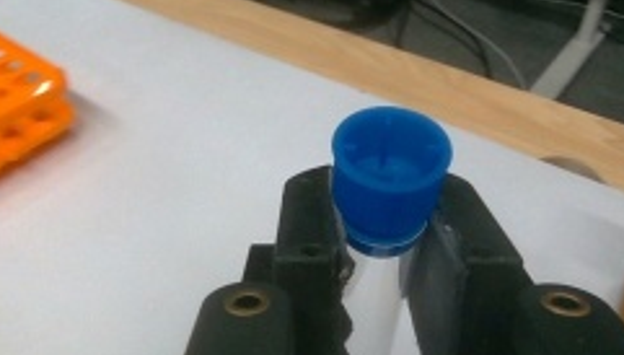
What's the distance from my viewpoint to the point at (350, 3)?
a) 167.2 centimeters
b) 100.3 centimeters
a
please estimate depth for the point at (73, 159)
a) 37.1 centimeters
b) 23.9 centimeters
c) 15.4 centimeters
a
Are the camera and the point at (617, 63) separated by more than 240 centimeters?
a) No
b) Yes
a
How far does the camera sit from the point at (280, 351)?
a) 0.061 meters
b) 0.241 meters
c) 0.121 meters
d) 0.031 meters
a
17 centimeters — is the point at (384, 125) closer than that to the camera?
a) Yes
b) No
a
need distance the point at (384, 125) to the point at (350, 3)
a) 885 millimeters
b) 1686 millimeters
b
